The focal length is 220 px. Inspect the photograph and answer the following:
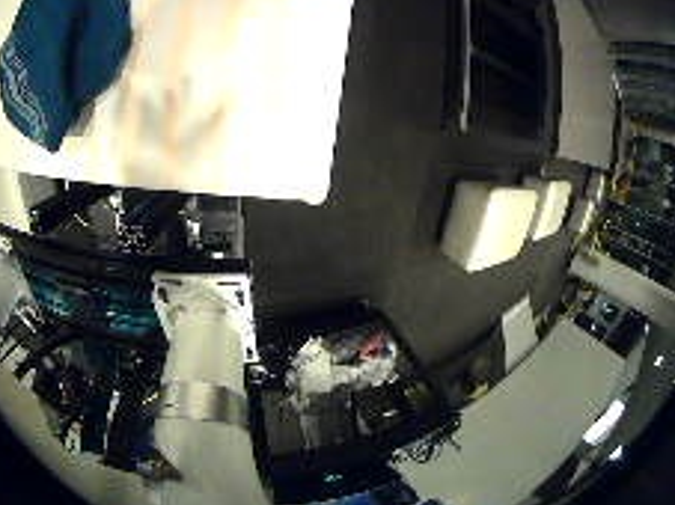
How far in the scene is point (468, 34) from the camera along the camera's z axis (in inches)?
24.23

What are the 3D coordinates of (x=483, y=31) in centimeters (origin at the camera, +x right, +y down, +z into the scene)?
(91.5, -118.1, 72.3)

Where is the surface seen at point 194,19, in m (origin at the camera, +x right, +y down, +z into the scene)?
(-0.186, -0.269, 0.141)

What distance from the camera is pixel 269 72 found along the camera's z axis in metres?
0.210

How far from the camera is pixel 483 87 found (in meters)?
0.935

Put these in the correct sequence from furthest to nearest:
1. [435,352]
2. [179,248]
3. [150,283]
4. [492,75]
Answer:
[435,352] > [492,75] > [179,248] > [150,283]

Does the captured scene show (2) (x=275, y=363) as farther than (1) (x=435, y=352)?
No

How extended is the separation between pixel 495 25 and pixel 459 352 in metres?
3.028

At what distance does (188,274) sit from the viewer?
26.4 centimetres

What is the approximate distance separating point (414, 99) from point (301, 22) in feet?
2.964

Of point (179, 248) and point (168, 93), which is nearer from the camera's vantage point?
point (168, 93)

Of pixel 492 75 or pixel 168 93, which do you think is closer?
pixel 168 93

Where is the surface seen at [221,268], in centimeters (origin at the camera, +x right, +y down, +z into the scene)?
(-15.4, 3.0, 29.2)

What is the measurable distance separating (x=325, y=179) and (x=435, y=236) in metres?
1.176

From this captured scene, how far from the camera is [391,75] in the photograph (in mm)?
774

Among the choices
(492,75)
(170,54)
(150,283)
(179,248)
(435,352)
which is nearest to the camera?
(170,54)

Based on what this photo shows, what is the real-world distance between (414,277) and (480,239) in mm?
476

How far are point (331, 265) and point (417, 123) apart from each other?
0.833 meters

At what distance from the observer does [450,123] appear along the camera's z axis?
3.155 ft

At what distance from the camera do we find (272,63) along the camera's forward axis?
205 millimetres

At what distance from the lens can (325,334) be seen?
103.5 cm

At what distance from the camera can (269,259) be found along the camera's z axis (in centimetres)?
104.9

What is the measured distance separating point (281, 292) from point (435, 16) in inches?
65.51
